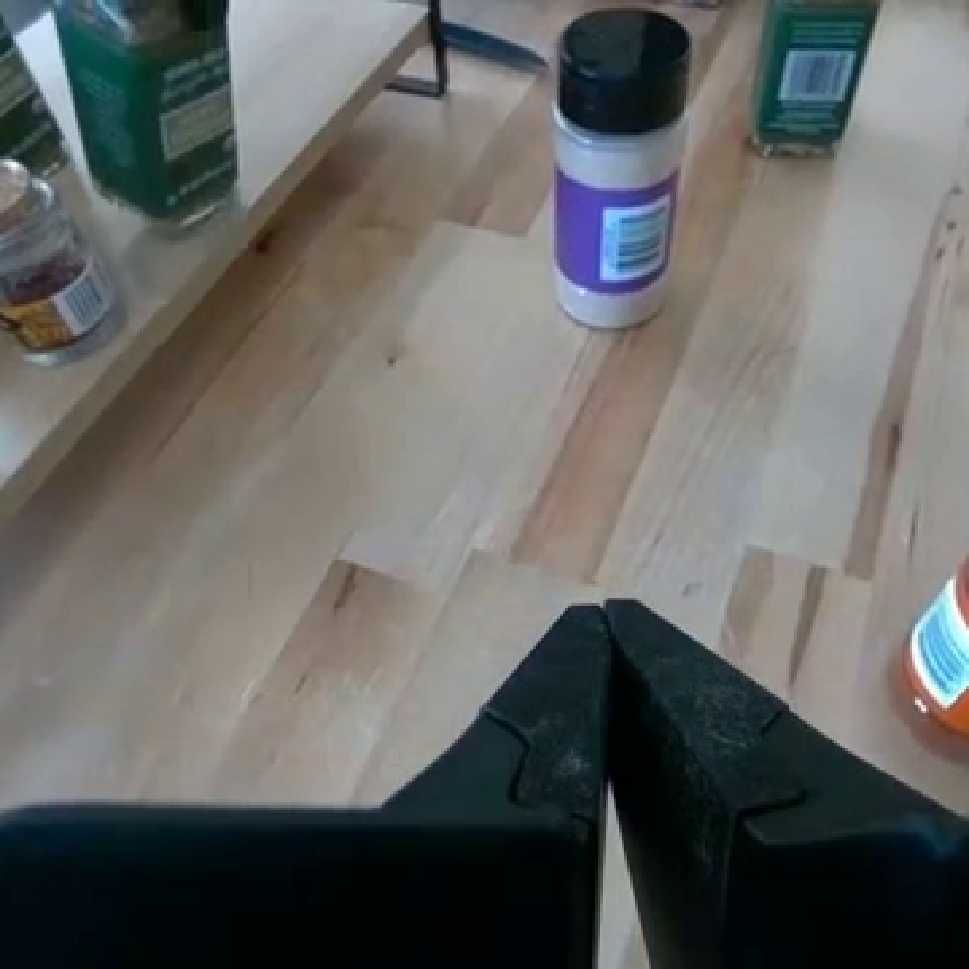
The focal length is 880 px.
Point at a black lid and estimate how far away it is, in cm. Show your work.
Pixel: (623, 44)
Opposite edges: (561, 71), (687, 71)
Span in pixels = 687 - 561 = 126 px
Physical span ≈ 4.1 cm
Depth = focal length · physical span / span in pixels = 880 · 4.1 / 126 = 28.6 cm
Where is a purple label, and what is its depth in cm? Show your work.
Pixel: (609, 224)
Opposite edges: (555, 231), (671, 231)
Span in pixels = 671 - 555 = 116 px
Physical span ≈ 4.4 cm
Depth = focal length · physical span / span in pixels = 880 · 4.4 / 116 = 33.4 cm
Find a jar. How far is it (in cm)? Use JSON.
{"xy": [36, 278], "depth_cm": 28.1}
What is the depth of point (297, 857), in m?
0.034
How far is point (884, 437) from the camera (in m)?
0.327
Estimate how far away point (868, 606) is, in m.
0.288
